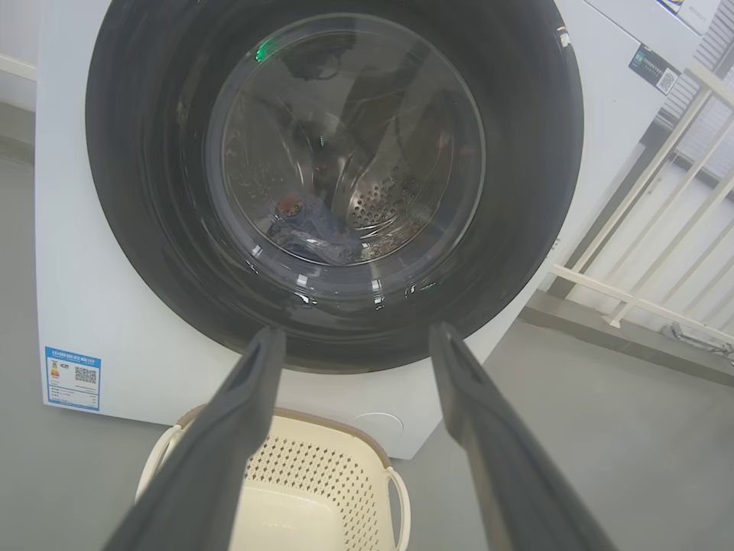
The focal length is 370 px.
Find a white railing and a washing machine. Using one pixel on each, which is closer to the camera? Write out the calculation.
White railing: at (712, 276), depth: about 171.4 cm
Washing machine: at (327, 163), depth: about 40.6 cm
Comparison: 40.6 < 171.4
Answer: washing machine
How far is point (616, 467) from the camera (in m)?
0.943
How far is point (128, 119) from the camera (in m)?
0.309
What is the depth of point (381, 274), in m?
0.489
